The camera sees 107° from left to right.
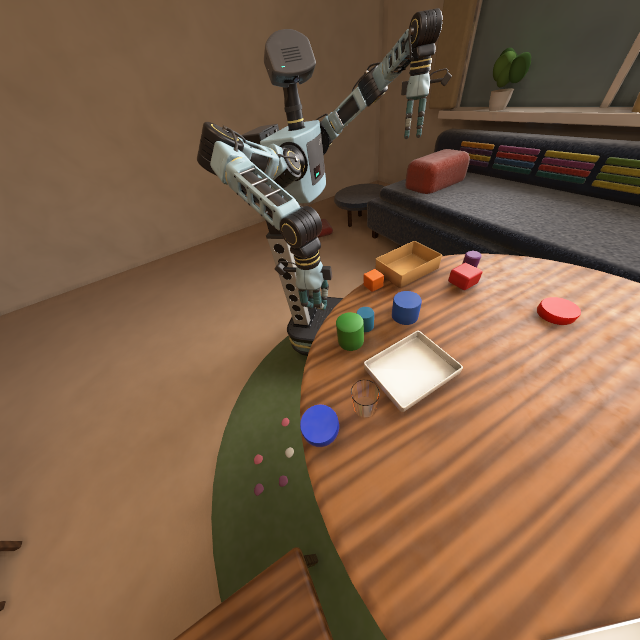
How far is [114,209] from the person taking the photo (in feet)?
8.905

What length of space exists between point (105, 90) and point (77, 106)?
291 mm

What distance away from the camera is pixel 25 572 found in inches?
44.57

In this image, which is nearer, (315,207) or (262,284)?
(262,284)

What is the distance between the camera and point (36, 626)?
1004 millimetres

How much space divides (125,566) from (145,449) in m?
0.528

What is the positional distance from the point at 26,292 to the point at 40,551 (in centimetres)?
296.5

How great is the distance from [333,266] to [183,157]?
216.9 cm

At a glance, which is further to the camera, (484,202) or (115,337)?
(115,337)

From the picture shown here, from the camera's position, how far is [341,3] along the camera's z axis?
2.629 metres

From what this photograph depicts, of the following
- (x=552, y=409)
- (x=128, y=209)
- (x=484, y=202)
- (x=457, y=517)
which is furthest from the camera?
(x=128, y=209)

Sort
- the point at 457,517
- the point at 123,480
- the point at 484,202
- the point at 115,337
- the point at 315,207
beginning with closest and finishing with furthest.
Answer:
1. the point at 457,517
2. the point at 123,480
3. the point at 484,202
4. the point at 115,337
5. the point at 315,207

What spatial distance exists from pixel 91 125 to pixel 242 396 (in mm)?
2993

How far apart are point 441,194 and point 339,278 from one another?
1153mm

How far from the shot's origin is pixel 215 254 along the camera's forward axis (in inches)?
121.42

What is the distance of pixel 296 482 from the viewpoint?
1.219m

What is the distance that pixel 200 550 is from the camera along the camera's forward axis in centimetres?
109.9

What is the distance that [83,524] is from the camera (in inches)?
48.56

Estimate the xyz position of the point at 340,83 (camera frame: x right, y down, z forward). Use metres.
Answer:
(0.264, -3.047, 3.059)

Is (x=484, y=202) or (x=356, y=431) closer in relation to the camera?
(x=356, y=431)

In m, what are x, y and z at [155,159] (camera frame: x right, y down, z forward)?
(-1.827, -1.782, 2.637)

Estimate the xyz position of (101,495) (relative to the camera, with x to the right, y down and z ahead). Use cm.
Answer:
(-121.1, 97.3, 131.6)

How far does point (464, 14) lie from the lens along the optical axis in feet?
6.874
